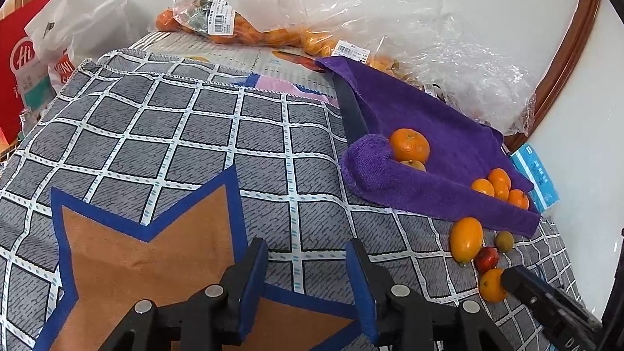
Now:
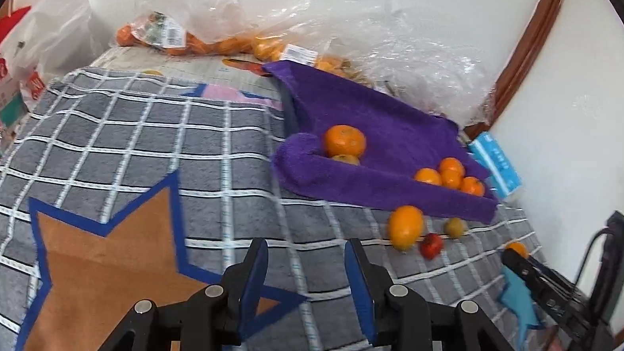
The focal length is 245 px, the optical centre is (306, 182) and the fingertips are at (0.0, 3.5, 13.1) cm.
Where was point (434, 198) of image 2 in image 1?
[489, 210]
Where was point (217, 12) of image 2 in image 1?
out of view
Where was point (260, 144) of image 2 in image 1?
[323, 143]
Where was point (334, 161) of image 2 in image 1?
[405, 167]
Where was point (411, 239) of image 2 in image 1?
[471, 252]
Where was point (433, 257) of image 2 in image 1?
[487, 271]
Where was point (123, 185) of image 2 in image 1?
[168, 179]
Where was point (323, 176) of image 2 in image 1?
[394, 182]
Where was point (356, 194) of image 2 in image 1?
[424, 202]
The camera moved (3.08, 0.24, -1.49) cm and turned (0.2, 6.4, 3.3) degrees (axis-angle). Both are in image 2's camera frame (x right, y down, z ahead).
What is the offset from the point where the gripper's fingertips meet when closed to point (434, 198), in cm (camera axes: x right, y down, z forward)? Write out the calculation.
Match in image 1: (489, 210)
Lens distortion: too large to triangulate
Estimated depth ≈ 23.1 cm
Right of the camera ≈ 13.3 cm
Down from the camera ≈ 1.7 cm
From the fingertips = (right, down, depth) - fingertips = (13.3, 1.7, 23.1) - (0.0, 3.5, 13.1) = (13.3, -1.8, 10.0) cm
Between the fingers? no
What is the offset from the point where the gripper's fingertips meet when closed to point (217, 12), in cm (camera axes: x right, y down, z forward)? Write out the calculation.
Match in image 1: out of view, so can't triangulate
Estimated depth ≈ 21.3 cm
Right of the camera ≈ -10.1 cm
Down from the camera ≈ -19.3 cm
From the fingertips = (right, down, depth) - fingertips = (-10.1, -19.3, 21.3) - (0.0, 3.5, 13.1) = (-10.1, -22.8, 8.2) cm
Between the fingers? no
